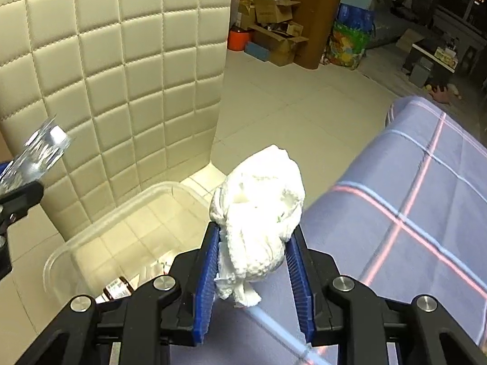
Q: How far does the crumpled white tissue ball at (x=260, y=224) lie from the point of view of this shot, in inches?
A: I'd say 4.2 inches.
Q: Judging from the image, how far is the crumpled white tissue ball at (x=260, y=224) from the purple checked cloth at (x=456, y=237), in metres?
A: ~0.279 metres
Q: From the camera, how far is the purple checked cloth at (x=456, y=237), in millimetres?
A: Around 249 millimetres.
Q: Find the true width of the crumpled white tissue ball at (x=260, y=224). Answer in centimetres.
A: roughly 3.6 centimetres
